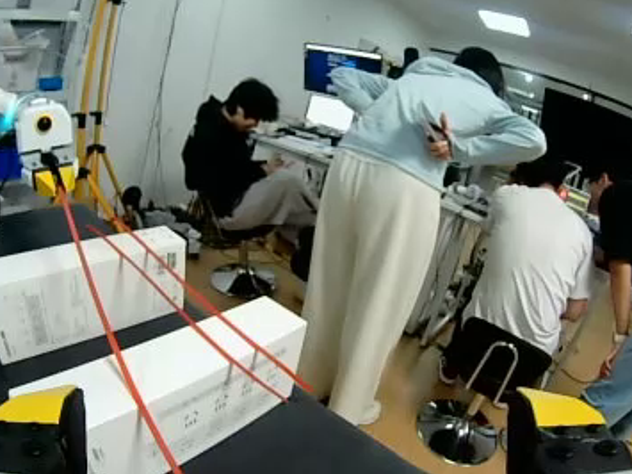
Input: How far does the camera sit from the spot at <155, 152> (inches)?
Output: 101.4 inches
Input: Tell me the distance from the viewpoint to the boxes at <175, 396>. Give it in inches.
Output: 9.9 inches
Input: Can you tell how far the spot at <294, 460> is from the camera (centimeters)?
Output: 32.6 centimeters
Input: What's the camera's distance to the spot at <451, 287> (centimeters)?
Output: 215.8 centimeters
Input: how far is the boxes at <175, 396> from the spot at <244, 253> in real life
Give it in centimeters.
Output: 180.0 centimeters
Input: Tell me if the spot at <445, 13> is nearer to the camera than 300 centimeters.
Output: No
